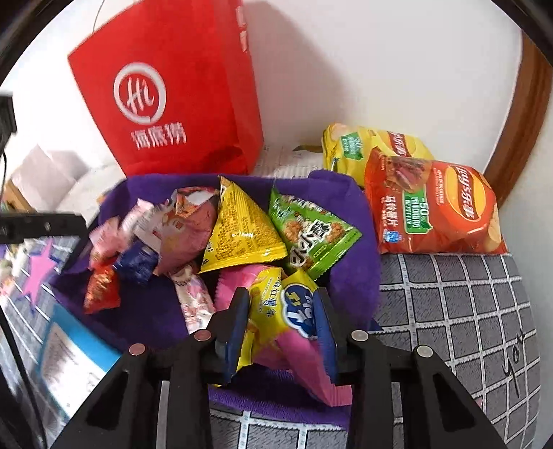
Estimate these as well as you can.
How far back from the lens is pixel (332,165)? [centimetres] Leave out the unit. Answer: 24.5
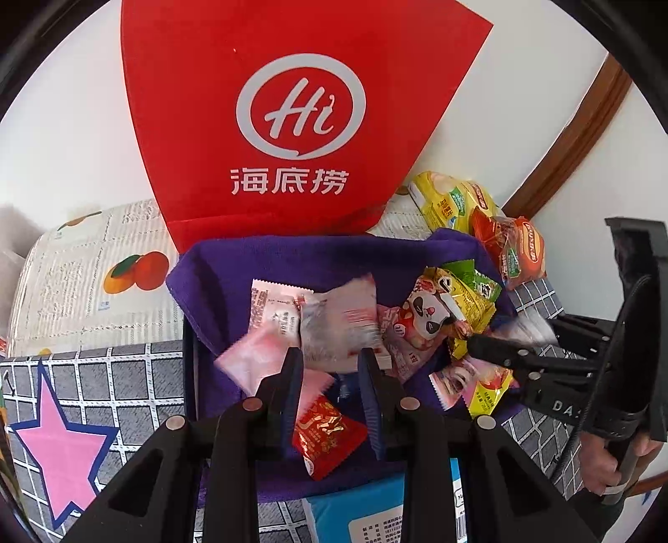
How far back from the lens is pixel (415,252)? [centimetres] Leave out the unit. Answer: 27.0
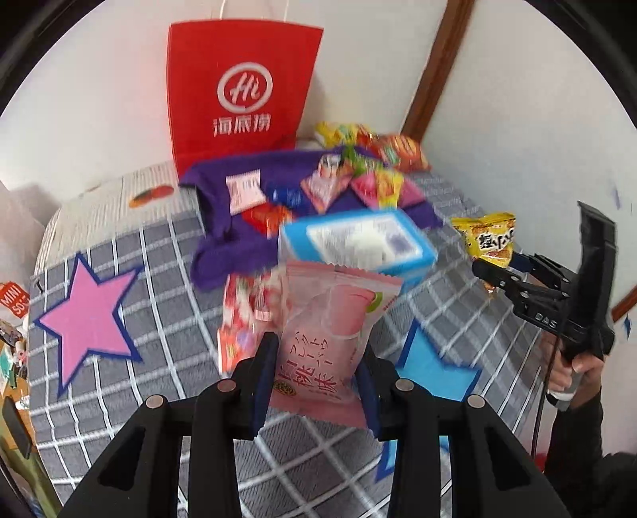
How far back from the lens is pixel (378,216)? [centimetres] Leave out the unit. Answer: 26.7
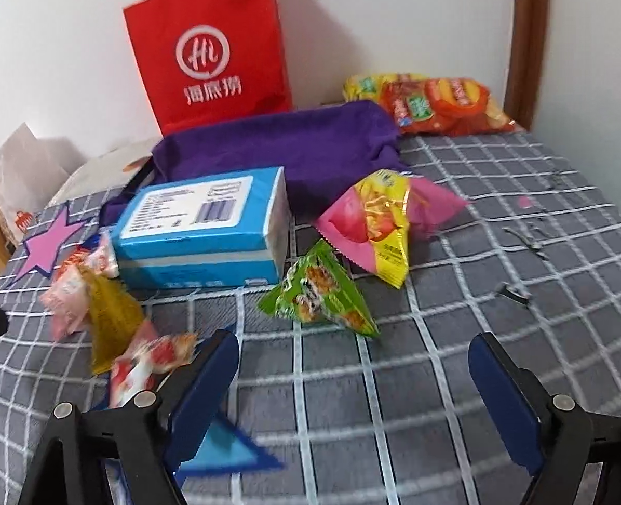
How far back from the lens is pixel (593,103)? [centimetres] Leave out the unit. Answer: 33.3
